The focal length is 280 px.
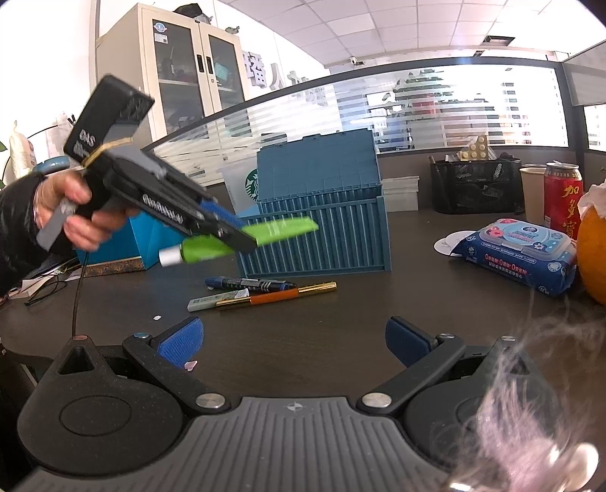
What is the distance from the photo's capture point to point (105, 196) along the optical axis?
0.677 ft

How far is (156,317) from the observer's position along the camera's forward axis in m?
0.34

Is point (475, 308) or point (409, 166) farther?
point (409, 166)

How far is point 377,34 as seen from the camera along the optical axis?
3139 mm

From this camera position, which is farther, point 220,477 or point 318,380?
point 318,380

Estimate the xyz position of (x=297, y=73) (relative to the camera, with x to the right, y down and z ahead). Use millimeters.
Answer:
(73, -2448, 3360)

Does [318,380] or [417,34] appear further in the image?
[417,34]

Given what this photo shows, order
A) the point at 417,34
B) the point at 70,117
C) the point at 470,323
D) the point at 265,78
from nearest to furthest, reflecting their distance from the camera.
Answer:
1. the point at 470,323
2. the point at 70,117
3. the point at 265,78
4. the point at 417,34

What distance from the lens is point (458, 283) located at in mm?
273

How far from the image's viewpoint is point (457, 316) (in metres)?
0.22

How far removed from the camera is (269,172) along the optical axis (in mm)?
477

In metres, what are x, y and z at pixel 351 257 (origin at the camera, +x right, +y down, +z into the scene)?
(0.074, 0.008, 0.354)

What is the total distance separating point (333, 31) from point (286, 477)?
14.153 feet

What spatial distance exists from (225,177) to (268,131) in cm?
23.6

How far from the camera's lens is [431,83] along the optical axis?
51.4cm

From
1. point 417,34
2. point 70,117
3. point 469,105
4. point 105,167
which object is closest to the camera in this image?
point 105,167

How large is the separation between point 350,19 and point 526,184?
3695 millimetres

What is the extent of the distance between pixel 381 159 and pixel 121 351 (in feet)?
2.18

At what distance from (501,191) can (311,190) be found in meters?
0.39

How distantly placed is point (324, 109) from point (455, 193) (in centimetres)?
37.9

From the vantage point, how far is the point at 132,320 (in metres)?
0.35

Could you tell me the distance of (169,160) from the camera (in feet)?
3.09

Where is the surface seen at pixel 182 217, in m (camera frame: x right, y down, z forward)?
(-0.081, -0.024, 0.196)
